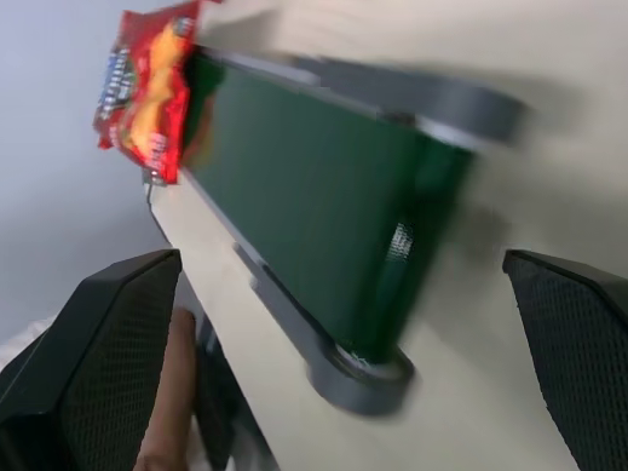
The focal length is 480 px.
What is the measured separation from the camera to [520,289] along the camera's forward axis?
0.333 ft

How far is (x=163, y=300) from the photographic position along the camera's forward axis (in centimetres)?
9.4

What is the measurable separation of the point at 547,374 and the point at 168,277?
75 millimetres

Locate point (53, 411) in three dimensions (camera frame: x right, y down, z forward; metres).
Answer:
(-0.031, 0.021, 0.055)

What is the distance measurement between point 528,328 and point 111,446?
0.080m

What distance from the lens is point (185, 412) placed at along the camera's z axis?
0.743m

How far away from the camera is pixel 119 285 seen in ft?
0.243

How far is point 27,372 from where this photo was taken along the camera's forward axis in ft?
0.192

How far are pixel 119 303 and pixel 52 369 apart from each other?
0.047ft

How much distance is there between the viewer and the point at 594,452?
0.247 ft

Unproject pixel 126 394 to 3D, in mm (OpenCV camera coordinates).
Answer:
(-29, 25, 73)

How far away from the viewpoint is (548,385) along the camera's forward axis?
3.52 inches

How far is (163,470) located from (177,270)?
0.594m

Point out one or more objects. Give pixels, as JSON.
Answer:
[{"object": "conveyor", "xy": [311, 224]}]

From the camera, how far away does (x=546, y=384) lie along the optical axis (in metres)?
0.091
